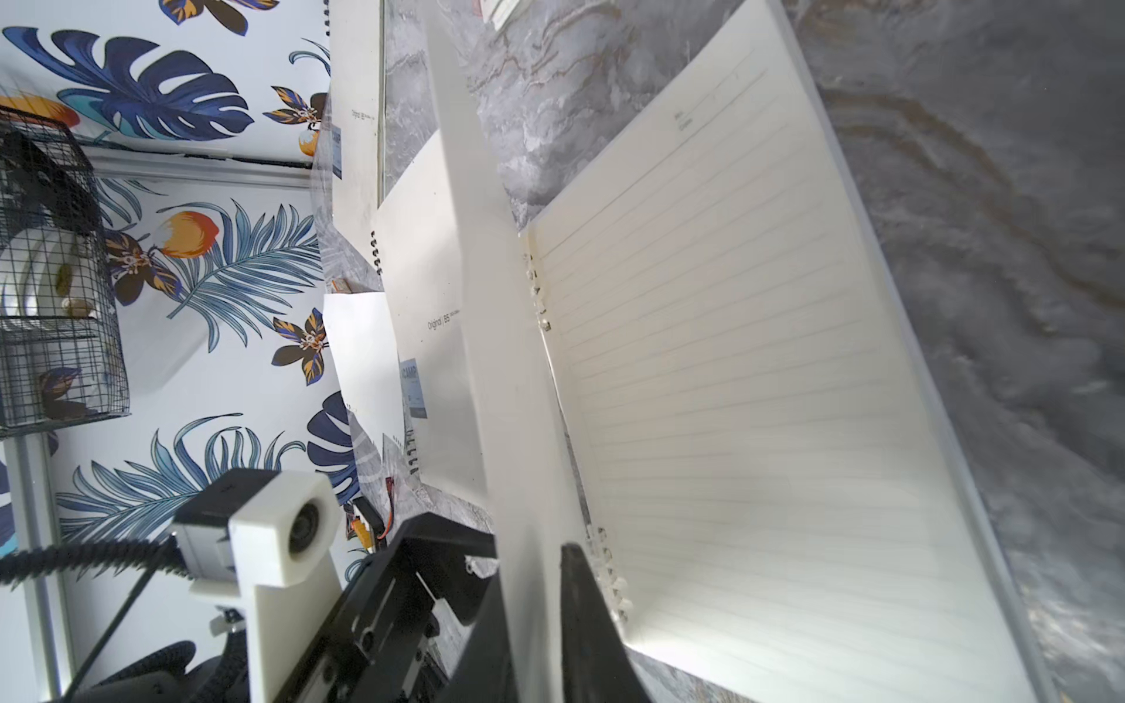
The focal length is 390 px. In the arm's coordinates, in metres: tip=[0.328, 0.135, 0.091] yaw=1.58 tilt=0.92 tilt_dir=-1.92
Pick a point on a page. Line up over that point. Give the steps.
Page: at (771, 464)
Where the gripper would land: (723, 465)
Error right in the picture ≈ 0.016 m
Error up in the picture ≈ 0.007 m
Picture right, in the arm's axes = (cos(yaw), sin(yaw)) = (cos(1.58), sin(1.58)) = (-0.009, 1.000)
Picture up, in the arm's axes = (-sin(yaw), cos(yaw)) = (-1.000, -0.009)
Move = error right × picture right + error up × picture up = 0.016 × (-0.009, 1.000) + 0.007 × (-1.000, -0.009) = (-0.007, 0.016) m
Goal = tip + move = (0.328, 0.135) + (-0.007, 0.016) = (0.321, 0.151) m
Distance to move = √((-0.007)² + 0.016²) = 0.017 m
Already lined up (within 0.02 m)? 0.017 < 0.02, so yes
